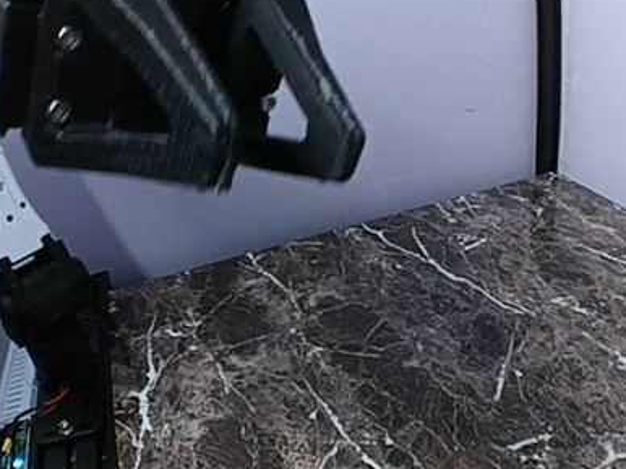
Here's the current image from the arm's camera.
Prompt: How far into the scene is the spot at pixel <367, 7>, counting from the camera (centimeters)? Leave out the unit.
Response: 69.7

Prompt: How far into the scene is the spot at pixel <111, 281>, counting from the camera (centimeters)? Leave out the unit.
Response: 70.9

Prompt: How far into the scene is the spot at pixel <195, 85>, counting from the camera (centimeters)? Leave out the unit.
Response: 11.2

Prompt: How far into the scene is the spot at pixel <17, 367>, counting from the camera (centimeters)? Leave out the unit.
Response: 54.3

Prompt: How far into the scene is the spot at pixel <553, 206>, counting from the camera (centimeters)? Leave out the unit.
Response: 74.3

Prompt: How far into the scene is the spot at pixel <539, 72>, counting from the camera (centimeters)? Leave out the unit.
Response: 82.8

